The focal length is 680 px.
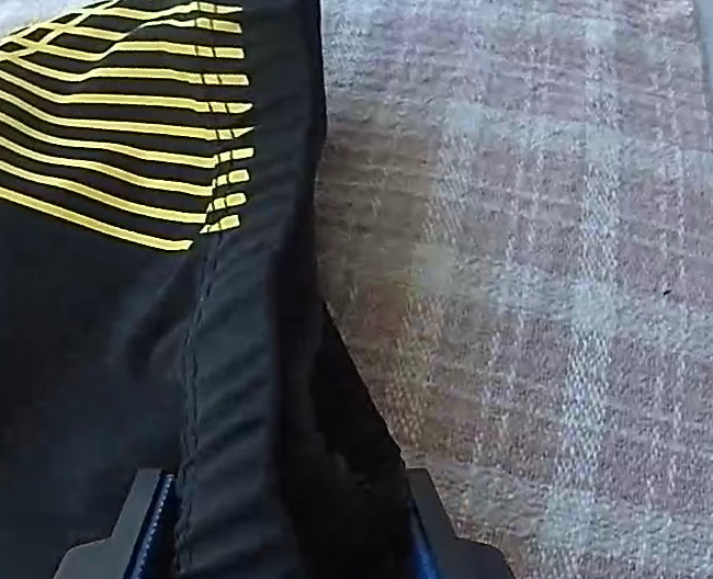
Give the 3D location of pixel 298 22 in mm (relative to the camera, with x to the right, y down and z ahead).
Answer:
(-13, -66, 160)

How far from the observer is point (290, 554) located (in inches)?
3.64

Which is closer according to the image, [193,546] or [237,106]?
[193,546]

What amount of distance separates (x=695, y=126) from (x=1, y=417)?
189mm

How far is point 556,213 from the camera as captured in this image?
0.524ft

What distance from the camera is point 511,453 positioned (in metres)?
0.132

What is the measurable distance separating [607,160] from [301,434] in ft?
0.364

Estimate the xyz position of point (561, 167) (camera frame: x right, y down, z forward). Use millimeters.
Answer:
(53, -31, 166)

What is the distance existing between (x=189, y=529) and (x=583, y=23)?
0.182m

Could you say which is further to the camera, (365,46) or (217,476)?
(365,46)

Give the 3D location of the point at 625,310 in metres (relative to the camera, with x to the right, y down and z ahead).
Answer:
(0.061, 0.004, 0.145)

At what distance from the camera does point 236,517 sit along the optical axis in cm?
9.5

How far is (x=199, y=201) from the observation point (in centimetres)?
14.4

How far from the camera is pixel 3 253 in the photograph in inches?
5.43

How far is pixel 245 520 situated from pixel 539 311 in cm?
8.2

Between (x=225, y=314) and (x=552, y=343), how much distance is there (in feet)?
0.232

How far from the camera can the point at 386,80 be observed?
0.189 meters

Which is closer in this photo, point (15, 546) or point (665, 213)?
point (15, 546)

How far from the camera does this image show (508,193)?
0.164 metres

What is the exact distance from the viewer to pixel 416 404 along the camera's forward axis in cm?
14.0

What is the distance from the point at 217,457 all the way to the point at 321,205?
83mm
